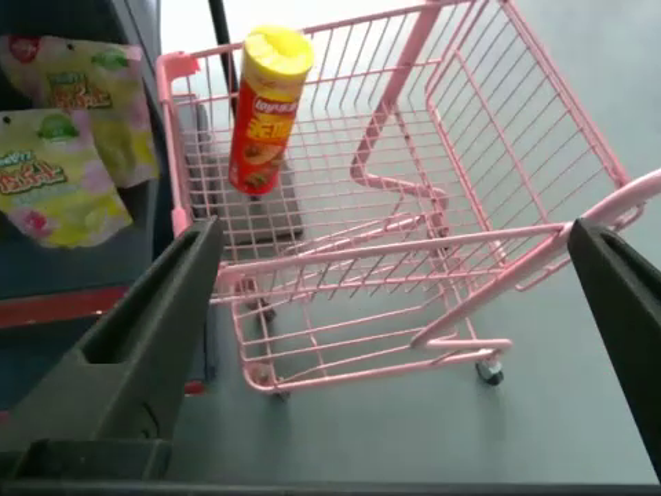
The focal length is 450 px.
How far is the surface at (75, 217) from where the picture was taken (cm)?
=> 60.9 centimetres
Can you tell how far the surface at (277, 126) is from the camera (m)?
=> 0.501 metres
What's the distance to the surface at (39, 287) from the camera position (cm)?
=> 63.2 centimetres
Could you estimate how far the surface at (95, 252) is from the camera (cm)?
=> 65.9 centimetres
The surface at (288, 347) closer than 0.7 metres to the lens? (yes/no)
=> no
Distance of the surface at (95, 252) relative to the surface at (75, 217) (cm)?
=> 6.8 centimetres
